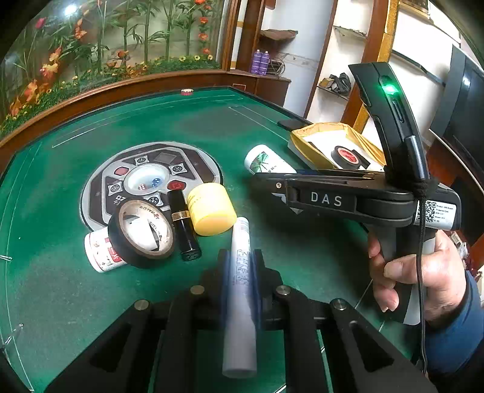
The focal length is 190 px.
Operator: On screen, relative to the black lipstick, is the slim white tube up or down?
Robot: down
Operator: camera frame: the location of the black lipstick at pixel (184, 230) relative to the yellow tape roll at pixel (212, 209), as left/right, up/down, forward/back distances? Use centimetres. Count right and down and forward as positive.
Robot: (-2.4, 1.8, 0.3)
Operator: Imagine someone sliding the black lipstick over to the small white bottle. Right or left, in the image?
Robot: left
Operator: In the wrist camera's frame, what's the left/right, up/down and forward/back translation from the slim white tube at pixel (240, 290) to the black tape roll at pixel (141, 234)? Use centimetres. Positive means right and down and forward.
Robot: (-7.5, -2.4, 3.1)
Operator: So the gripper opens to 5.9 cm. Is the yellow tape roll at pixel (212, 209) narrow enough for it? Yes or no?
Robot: yes
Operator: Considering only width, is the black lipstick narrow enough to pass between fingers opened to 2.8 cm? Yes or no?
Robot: yes
